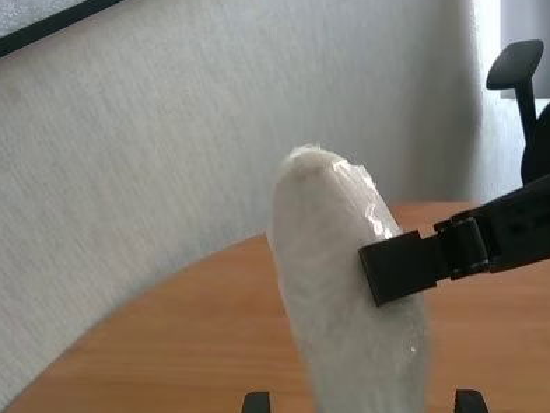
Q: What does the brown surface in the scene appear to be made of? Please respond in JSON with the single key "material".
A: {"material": "wood or wood-effect laminate"}
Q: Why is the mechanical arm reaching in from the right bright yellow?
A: The mechanical arm reaching in from the right is black, not bright yellow.
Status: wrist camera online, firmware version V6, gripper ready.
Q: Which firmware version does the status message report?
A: The status message reports firmware version V6.
Q: Depth to point column 431, row 198, please. A rough figure will do. Tell me briefly.
A: About 44 in.
Q: What's the z-distance of the black office chair @ column 515, row 70 from the camera? A rough figure will do. Tell me briefly.
A: Roughly 42 in.
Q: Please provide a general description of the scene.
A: A pale, elongated object in clear, shiny wrapping appears in front of a brown wood-grain surface with a curved edge, and a black mechanical arm reaches in from the right to touch it. Behind the surface is a light grey textured background, and part of a black chair is visible at the upper right. Two dark tips are also visible along the bottom edge.
Q: How far into the scene is point column 456, row 130, counting from the camera? A rough figure will do. Tell me briefly.
A: Its depth is about 47 in.
Q: Looking at this photo, what's the depth of point column 149, row 83? A rough figure will do. Tell me briefly.
A: I'd estimate 22 in.
